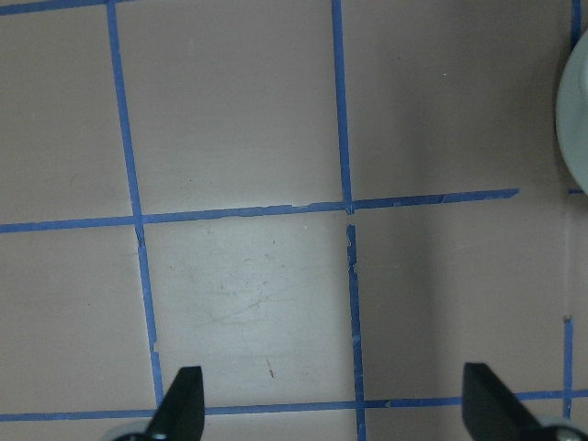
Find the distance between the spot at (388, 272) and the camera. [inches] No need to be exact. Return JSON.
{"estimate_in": 19}
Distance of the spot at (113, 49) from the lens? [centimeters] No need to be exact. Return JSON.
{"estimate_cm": 46}
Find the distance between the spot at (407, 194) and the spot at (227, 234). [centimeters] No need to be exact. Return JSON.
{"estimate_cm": 21}
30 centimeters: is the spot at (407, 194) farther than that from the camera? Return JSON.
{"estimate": true}
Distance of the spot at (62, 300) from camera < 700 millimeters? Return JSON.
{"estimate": true}
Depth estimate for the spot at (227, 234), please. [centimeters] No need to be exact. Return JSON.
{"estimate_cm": 48}
